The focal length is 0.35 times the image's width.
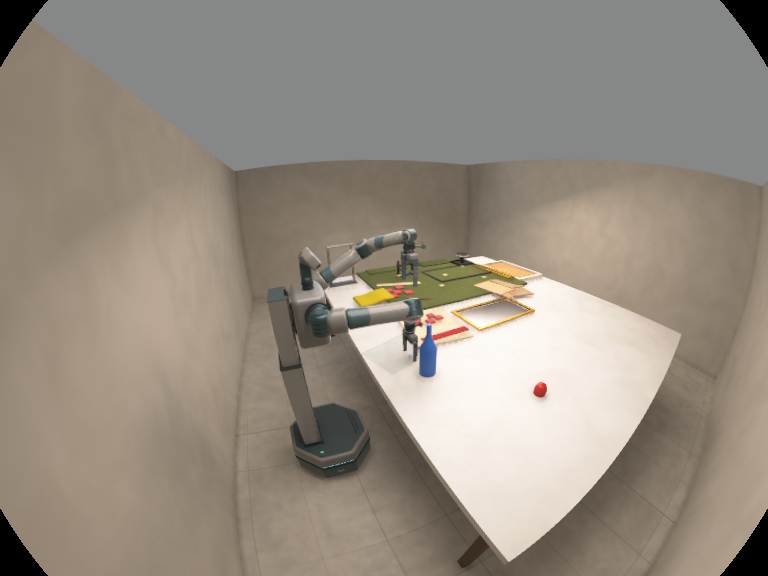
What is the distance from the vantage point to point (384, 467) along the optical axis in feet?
5.307

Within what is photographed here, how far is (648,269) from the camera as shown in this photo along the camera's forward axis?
239.7 cm

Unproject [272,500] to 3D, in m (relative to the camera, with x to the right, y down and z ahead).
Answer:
(-0.755, 1.440, 1.292)

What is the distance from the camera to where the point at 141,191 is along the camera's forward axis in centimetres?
92.5

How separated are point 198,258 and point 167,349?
1069mm

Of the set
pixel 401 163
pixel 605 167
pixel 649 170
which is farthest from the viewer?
pixel 401 163

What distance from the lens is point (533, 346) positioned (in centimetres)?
169.6

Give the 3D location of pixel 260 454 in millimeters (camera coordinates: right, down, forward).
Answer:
(-975, 1315, 1665)

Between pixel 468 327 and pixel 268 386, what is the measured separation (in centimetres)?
206.1

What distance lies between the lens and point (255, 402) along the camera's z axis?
88.15 inches

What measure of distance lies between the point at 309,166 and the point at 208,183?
8.194ft

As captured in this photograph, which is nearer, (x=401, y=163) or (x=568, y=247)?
(x=568, y=247)

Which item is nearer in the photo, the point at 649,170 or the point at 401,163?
the point at 649,170

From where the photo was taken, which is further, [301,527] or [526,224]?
[526,224]

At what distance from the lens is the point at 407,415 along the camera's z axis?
4.025 ft

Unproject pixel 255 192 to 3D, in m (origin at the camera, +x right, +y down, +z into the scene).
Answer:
(-2.325, -1.728, 4.235)

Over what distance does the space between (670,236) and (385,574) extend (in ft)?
14.787

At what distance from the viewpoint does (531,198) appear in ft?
13.924

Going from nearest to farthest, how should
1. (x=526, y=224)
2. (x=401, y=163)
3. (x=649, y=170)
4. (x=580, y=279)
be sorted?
1. (x=649, y=170)
2. (x=580, y=279)
3. (x=526, y=224)
4. (x=401, y=163)

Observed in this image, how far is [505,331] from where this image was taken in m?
1.937

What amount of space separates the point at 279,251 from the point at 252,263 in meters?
0.573

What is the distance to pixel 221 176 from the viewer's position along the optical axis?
2.922 meters

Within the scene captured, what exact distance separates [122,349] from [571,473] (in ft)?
6.306
